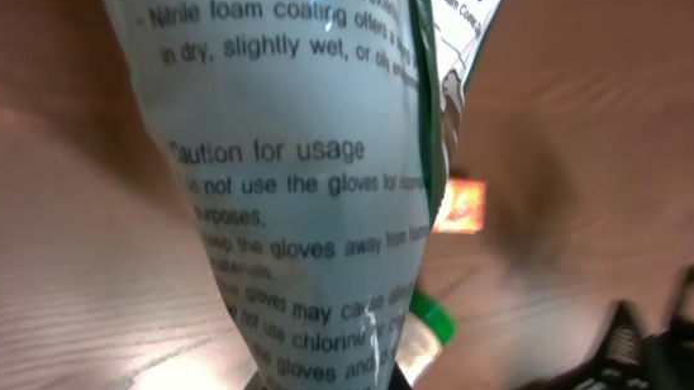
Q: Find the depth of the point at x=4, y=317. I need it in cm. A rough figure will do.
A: 27 cm
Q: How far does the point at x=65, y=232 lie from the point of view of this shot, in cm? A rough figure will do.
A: 28 cm
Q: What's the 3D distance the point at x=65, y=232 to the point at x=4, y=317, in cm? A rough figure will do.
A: 7 cm
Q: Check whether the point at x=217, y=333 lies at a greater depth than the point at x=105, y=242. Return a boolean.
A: True
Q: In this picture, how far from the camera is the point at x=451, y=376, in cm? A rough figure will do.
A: 49 cm
